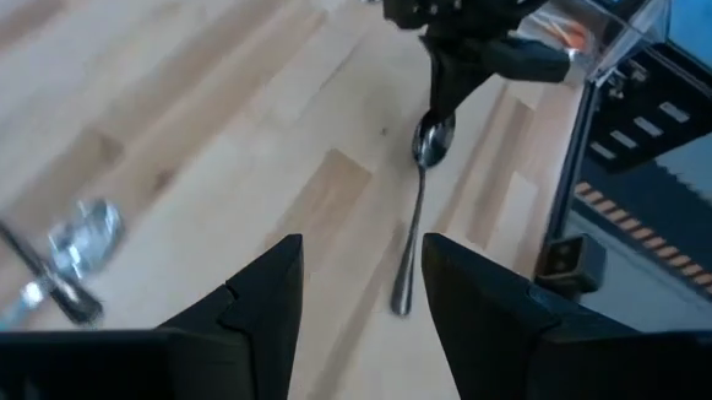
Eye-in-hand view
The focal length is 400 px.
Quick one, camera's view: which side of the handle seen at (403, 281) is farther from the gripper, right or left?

right

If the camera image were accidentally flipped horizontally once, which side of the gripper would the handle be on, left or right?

left

